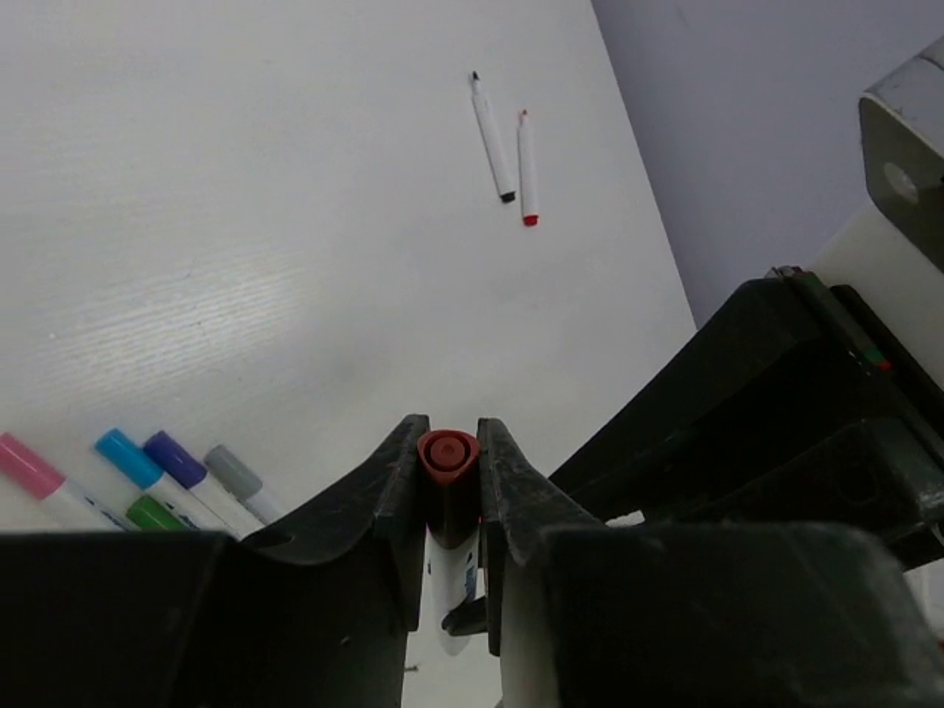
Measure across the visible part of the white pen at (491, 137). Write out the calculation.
Physical span ~ 10.9 cm
Edges: (473, 74), (509, 200)
Apparent span = sqrt((509 - 473)**2 + (200 - 74)**2) = 131 px
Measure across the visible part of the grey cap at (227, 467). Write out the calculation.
Physical span ~ 3.1 cm
Edges: (210, 450), (252, 493)
Apparent span = sqrt((252 - 210)**2 + (493 - 450)**2) = 60 px
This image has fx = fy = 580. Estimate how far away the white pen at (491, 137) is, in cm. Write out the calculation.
Distance = focal length * physical span / apparent span = 580 * 10.9 / 131 = 48.3 cm
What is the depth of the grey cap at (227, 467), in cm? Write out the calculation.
Distance = focal length * physical span / apparent span = 580 * 3.1 / 60 = 30.0 cm
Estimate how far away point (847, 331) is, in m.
0.13
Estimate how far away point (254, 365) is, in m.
0.32
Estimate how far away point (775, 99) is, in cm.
61.5
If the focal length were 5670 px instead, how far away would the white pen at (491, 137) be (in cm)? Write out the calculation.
Distance = focal length * physical span / apparent span = 5670 * 10.9 / 131 = 471.8 cm
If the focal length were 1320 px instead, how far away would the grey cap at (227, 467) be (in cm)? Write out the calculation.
Distance = focal length * physical span / apparent span = 1320 * 3.1 / 60 = 68.2 cm
